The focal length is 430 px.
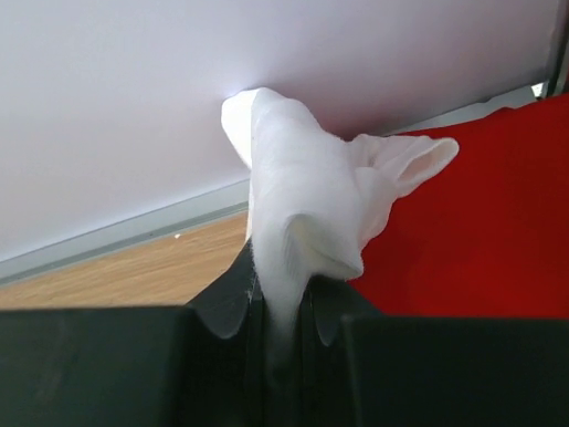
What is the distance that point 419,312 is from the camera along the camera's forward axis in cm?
29.7

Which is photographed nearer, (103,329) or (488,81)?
(103,329)

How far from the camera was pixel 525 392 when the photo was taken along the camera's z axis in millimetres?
31

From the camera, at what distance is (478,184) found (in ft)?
0.98

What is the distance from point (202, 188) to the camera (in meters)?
0.43

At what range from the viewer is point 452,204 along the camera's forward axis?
304mm

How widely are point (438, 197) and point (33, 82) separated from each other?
26.5cm

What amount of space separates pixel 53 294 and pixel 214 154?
297 mm

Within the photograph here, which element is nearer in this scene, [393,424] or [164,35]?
[393,424]

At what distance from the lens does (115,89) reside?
25.0cm

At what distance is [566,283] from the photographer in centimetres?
26.8

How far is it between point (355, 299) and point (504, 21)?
0.23 meters

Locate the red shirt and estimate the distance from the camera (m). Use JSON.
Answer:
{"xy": [513, 216], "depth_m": 0.286}

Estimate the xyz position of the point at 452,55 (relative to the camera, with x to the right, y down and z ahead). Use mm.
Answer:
(109, -102, 272)

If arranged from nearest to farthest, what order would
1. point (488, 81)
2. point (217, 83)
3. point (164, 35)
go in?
1. point (164, 35)
2. point (217, 83)
3. point (488, 81)

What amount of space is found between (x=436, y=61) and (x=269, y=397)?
25.3 centimetres

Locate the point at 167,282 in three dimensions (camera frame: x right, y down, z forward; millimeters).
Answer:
(-117, 69, 440)

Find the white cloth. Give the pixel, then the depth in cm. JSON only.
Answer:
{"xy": [308, 204], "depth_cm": 10.7}

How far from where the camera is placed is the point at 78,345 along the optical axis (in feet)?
0.11
